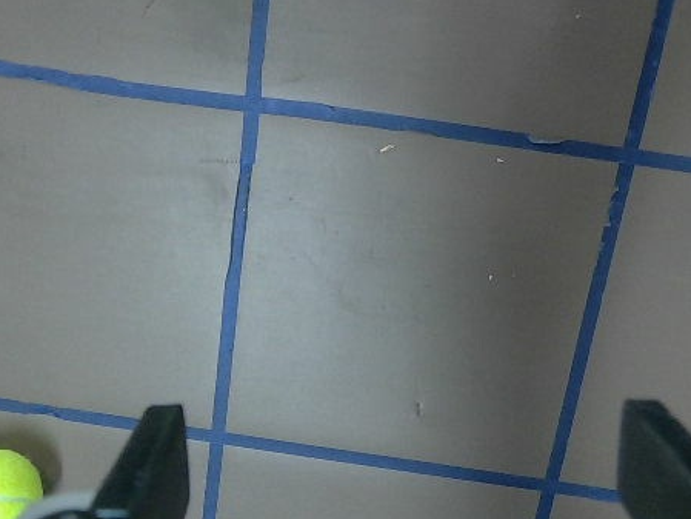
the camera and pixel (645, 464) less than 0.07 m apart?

No.

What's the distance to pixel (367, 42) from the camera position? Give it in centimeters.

43.5 cm or so.

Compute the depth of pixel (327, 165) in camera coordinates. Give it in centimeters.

About 45.8 cm.

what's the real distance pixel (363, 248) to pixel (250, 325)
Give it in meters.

That's roughly 0.095 m.

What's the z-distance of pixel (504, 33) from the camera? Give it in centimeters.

42.9 cm, roughly.

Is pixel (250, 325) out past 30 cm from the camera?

Yes.

